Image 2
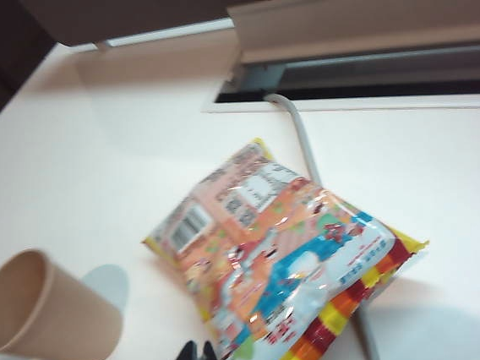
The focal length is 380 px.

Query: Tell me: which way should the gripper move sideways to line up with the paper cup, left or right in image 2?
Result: left
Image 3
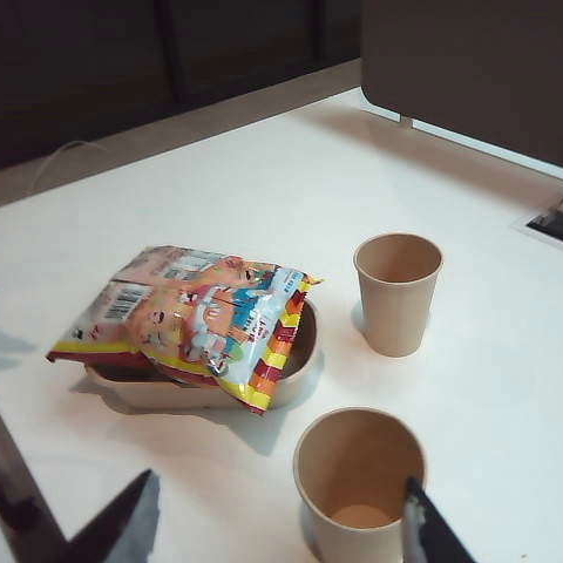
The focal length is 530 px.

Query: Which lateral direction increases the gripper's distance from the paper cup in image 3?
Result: left
